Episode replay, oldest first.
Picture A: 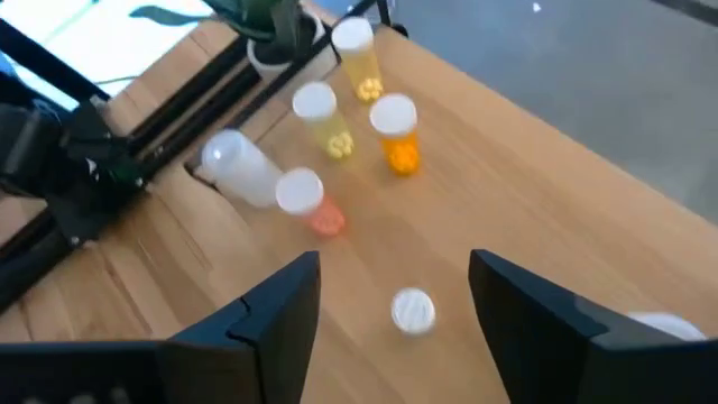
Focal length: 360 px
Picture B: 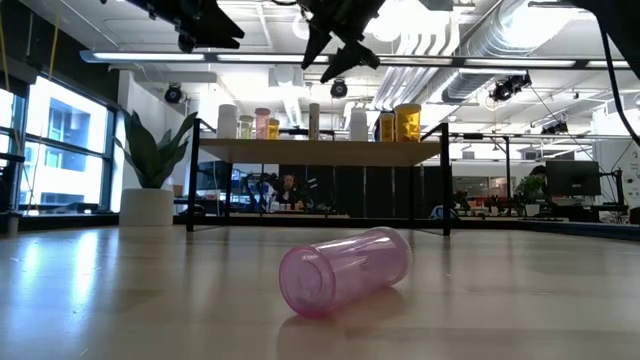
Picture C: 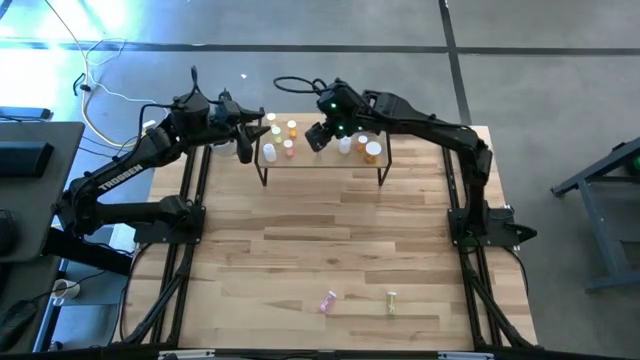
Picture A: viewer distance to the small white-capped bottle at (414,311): 16 centimetres
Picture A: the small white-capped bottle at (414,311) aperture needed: 2 centimetres
